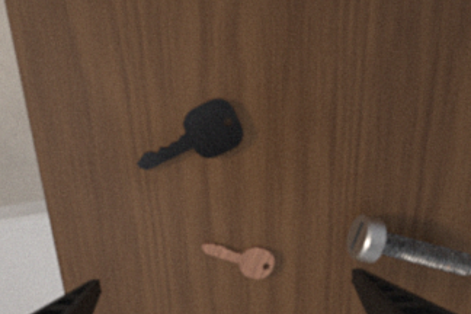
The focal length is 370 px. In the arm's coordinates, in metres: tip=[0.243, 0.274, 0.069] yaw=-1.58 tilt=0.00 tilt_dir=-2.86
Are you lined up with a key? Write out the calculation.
Key: pixel (246, 259)
Where the gripper would land: (224, 220)
Error right in the picture ≈ 0.010 m
Error up in the picture ≈ -0.022 m
Picture right, in the arm's axes = (cos(yaw), sin(yaw)) = (cos(-1.58), sin(-1.58)) = (-0.009, -1.000)
Picture up, in the arm's axes = (-sin(yaw), cos(yaw)) = (1.000, -0.009)
Move = error right × picture right + error up × picture up = 0.010 × (-0.009, -1.000) + (-0.022) × (1.000, -0.009) = (-0.022, -0.010) m
Target = tip + move = (0.243, 0.274) + (-0.022, -0.010) = (0.221, 0.264) m
Distance to move = √((-0.022)² + (-0.010)²) = 0.024 m
Lined up (within 0.02 m)? 0.024 ≥ 0.02, so no
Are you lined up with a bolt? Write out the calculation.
Bolt: pixel (374, 240)
Where the gripper would land: (224, 220)
Error right in the picture ≈ 0.070 m
Error up in the picture ≈ -0.004 m
Picture right, in the arm's axes = (cos(yaw), sin(yaw)) = (cos(-1.58), sin(-1.58)) = (-0.009, -1.000)
Picture up, in the arm's axes = (-sin(yaw), cos(yaw)) = (1.000, -0.009)
Move = error right × picture right + error up × picture up = 0.070 × (-0.009, -1.000) + (-0.004) × (1.000, -0.009) = (-0.005, -0.070) m
Target = tip + move = (0.243, 0.274) + (-0.005, -0.070) = (0.238, 0.204) m
Distance to move = √((-0.005)² + (-0.070)²) = 0.070 m
Lined up (within 0.02 m)? 0.070 ≥ 0.02, so no
